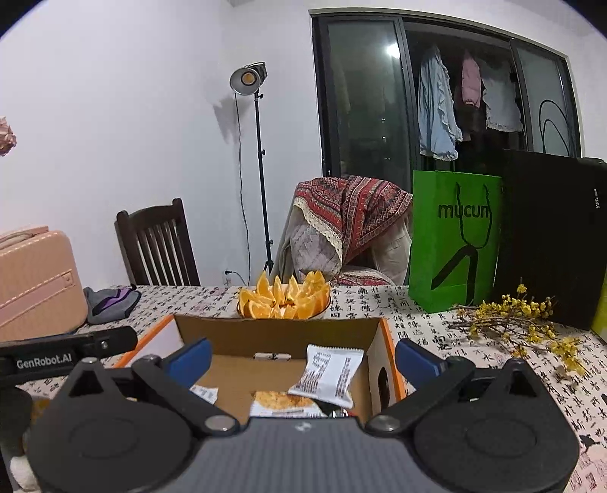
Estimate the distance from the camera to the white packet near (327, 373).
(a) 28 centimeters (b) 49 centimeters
a

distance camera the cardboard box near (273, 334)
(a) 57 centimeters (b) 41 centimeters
b

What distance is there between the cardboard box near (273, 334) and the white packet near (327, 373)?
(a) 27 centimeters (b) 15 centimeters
b

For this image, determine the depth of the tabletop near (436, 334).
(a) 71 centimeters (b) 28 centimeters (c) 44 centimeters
c

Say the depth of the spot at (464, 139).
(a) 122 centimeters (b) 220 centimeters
b

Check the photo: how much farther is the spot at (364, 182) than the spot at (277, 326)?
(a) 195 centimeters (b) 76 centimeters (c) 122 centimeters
b

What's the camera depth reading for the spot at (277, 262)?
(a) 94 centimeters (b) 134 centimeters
b

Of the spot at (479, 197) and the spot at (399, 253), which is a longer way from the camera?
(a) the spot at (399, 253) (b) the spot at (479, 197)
a

